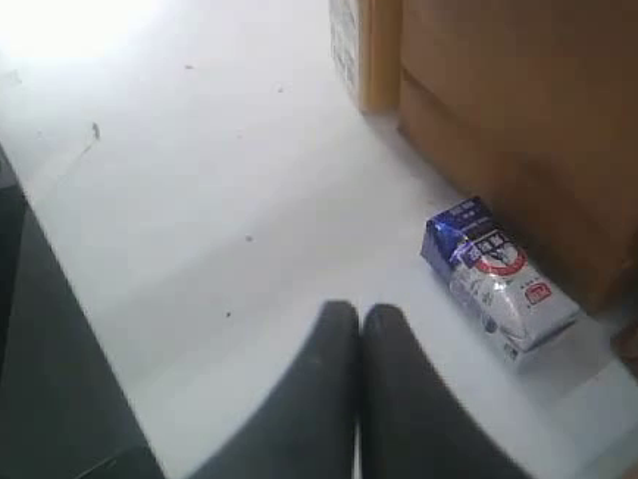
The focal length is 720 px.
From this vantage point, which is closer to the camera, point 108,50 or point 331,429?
point 331,429

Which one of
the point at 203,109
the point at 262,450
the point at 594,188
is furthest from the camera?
the point at 203,109

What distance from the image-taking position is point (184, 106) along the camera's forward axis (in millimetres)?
614

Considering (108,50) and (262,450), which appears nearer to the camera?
(262,450)

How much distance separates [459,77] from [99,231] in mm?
286

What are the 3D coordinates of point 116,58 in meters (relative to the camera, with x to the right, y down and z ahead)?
(-0.183, -0.164, 0.656)

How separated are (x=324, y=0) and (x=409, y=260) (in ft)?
1.001

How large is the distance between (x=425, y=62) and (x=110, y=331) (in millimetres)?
275

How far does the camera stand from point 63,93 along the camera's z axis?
63.5cm

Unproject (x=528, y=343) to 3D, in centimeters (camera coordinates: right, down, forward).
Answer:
(12.3, 6.1, 42.8)

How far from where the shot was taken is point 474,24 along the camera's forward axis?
1.306 ft

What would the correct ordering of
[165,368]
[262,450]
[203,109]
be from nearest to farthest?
[262,450], [165,368], [203,109]

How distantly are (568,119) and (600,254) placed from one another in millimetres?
92

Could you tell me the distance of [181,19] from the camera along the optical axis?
68.1 centimetres

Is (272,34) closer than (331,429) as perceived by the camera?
No

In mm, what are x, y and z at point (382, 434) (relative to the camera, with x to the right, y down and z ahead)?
(7, 21, 82)

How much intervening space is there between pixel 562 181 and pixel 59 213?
0.366 m

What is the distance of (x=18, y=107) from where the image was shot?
24.74 inches

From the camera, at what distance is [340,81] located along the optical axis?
2.024ft

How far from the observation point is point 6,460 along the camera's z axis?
50.7cm

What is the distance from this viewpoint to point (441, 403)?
8.8cm

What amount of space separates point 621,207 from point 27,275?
1.373ft

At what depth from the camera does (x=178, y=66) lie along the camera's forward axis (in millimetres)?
643
